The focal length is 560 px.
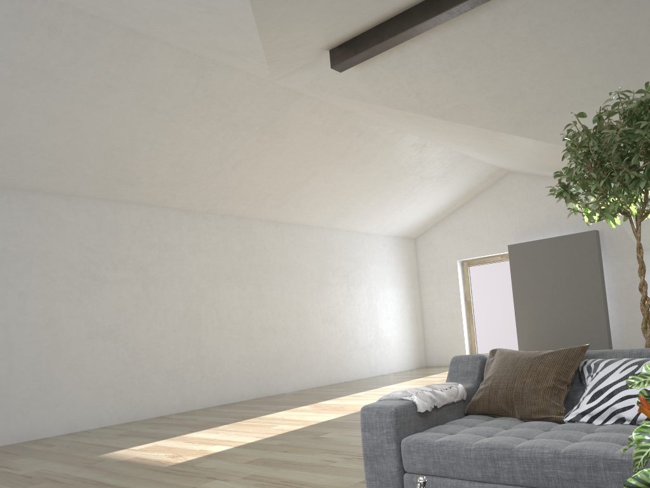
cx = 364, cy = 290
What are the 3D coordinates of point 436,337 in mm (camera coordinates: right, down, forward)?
(1533, 980, 11932)

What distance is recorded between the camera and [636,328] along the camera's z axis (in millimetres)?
9429

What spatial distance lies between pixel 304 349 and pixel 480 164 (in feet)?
14.9

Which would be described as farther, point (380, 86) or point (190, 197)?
point (190, 197)

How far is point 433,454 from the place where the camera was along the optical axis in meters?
2.29

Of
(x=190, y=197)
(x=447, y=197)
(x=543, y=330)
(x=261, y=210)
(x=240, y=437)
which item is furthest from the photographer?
(x=447, y=197)

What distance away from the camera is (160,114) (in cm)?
603

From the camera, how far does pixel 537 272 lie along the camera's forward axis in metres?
10.2

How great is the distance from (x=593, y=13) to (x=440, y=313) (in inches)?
301

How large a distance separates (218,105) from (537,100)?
3.44 m

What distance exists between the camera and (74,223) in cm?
671

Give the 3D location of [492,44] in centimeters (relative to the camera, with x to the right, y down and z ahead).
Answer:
(120, -230, 526)

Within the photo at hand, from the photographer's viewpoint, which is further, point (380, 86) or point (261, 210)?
point (261, 210)

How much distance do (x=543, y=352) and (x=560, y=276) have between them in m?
7.71

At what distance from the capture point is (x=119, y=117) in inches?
231

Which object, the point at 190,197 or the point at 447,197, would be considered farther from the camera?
the point at 447,197

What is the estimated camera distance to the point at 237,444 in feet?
15.8

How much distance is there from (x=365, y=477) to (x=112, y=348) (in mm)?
5364

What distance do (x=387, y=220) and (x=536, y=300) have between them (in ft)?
10.3

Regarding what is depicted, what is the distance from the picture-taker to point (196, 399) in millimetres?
7709

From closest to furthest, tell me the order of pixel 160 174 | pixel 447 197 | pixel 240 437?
pixel 240 437 < pixel 160 174 < pixel 447 197

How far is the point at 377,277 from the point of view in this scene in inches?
437

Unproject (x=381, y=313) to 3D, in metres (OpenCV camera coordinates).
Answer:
(0.34, 0.45, 11.07)
